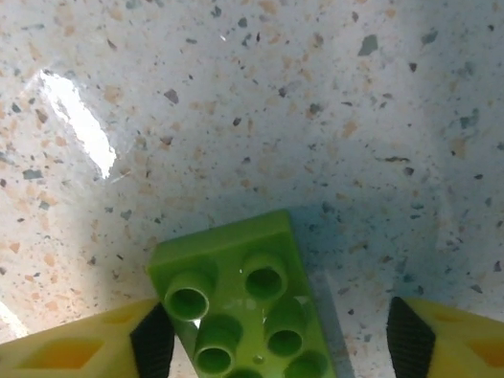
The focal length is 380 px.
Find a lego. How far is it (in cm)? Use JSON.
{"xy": [230, 282], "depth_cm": 8.0}
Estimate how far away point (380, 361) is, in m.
0.101
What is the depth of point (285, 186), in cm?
8.2
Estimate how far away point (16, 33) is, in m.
0.069
